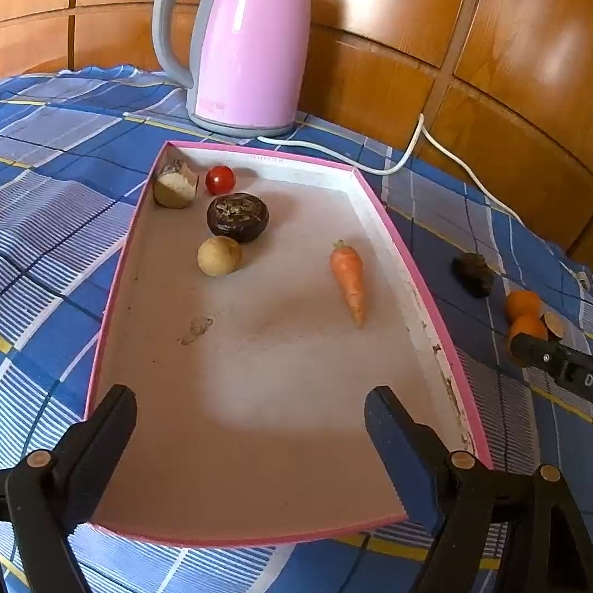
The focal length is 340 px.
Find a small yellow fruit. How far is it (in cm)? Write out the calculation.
Pixel: (219, 255)
Edges: (197, 256), (241, 256)
Size in pixels = 241 − 197 = 44 px
Real size ≈ 2.7 cm
Depth = focal length × real size ÷ size in pixels = 340 × 2.7 ÷ 44 = 20.9 cm
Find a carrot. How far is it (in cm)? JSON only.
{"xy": [346, 265], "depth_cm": 21.8}
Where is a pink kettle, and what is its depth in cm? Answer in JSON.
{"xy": [241, 80], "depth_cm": 32.6}
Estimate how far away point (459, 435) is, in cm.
14.7
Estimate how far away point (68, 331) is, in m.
0.167
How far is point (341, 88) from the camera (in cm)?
45.2
